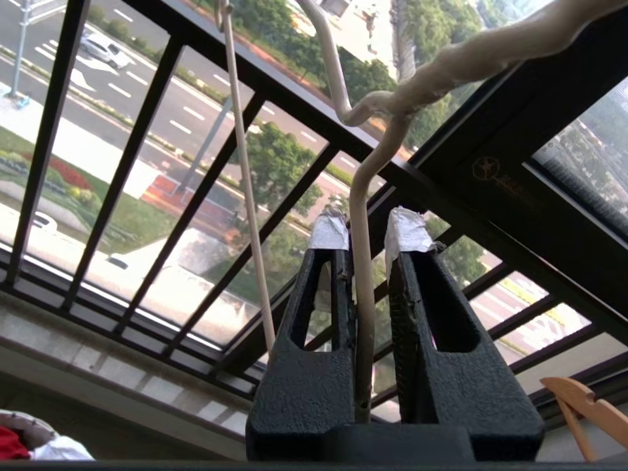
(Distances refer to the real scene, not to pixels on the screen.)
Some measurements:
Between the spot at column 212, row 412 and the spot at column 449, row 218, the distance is 78.2 cm.
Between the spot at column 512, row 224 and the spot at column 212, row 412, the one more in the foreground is the spot at column 512, row 224.
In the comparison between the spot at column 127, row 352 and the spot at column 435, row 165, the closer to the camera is the spot at column 435, row 165.
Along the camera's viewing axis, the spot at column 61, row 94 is 69.1 cm out.
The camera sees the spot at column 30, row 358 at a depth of 106.0 cm.
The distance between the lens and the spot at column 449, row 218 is 65.8 cm.
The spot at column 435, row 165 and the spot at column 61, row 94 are 60.3 cm apart.
